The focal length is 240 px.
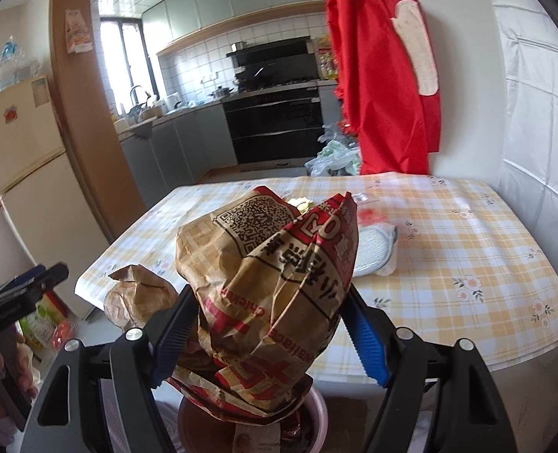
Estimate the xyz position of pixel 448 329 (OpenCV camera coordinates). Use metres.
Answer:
(0.245, 0.146, 0.248)

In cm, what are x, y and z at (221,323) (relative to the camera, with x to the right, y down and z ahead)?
(-2.2, 3.8, 8.5)

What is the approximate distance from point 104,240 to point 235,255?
1.43 metres

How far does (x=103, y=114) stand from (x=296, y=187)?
1.23 metres

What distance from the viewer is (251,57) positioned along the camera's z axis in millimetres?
1984

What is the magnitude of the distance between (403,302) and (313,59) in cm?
239.7

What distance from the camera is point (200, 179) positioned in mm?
2188

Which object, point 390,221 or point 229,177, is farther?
point 229,177

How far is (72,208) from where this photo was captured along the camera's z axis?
2.909ft

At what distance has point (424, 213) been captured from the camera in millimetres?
476

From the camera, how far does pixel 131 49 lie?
1.71 meters

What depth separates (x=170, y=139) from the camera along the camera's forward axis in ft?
5.63

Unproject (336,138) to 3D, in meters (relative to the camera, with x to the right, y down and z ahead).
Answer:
(0.382, -0.575, 1.430)

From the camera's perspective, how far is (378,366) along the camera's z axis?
0.216 ft

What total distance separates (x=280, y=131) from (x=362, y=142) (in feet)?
4.97

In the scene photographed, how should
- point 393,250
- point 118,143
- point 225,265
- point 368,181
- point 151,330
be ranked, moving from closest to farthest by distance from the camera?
point 151,330 < point 225,265 < point 393,250 < point 368,181 < point 118,143

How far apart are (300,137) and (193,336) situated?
6.877 feet

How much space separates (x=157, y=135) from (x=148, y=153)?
0.17 meters

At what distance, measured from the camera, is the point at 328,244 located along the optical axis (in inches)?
3.26

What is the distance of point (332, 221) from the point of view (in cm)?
8.5

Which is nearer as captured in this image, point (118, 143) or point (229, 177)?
point (118, 143)

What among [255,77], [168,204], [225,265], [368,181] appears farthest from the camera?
[255,77]
